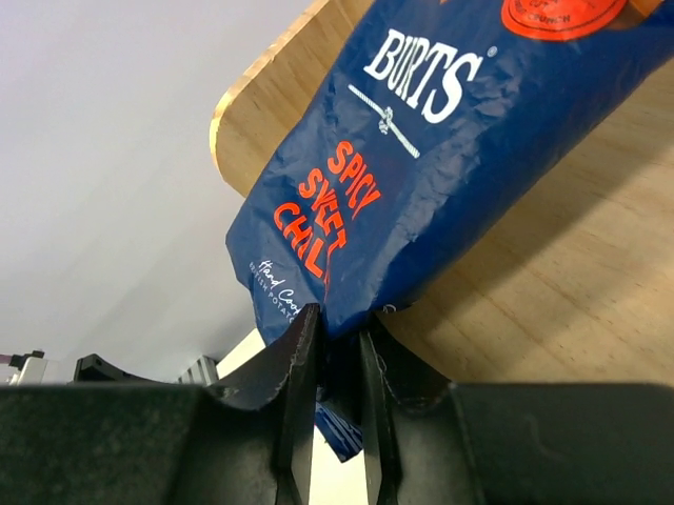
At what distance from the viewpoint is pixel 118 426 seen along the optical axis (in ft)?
0.105

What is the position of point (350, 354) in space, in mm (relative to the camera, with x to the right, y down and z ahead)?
(3, 28, 121)

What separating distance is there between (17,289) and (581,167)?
2.524ft

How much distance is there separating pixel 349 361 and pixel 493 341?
0.149 ft

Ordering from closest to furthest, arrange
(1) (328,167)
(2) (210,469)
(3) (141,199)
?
(2) (210,469)
(1) (328,167)
(3) (141,199)

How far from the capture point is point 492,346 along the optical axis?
0.414ft

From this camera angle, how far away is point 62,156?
1.841ft

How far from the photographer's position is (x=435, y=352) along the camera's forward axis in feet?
0.445

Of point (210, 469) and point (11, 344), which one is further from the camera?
point (11, 344)

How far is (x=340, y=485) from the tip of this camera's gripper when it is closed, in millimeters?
521

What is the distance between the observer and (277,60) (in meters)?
0.198

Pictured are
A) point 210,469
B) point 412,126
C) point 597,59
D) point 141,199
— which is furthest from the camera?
point 141,199

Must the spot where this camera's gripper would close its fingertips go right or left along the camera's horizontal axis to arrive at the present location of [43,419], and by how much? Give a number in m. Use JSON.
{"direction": "left", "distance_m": 0.022}

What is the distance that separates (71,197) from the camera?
0.593 m

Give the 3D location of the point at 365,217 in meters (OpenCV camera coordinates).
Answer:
(0.007, -0.012, 0.120)

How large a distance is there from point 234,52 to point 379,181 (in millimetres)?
561

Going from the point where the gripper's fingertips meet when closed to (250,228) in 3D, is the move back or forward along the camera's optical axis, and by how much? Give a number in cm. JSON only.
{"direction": "forward", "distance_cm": 2.1}

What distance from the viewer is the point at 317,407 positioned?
132 millimetres

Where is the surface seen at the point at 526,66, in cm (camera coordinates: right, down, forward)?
(3.9, -4.1, 8.7)

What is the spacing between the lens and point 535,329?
0.399 ft

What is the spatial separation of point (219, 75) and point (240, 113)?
1.474 ft

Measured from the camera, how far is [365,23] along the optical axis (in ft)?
0.459

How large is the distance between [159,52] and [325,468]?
0.625 metres

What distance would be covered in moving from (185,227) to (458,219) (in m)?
0.669

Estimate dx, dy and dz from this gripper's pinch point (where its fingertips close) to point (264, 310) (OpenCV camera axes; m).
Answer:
(-0.027, 0.001, 0.005)

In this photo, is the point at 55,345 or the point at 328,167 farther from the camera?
the point at 55,345
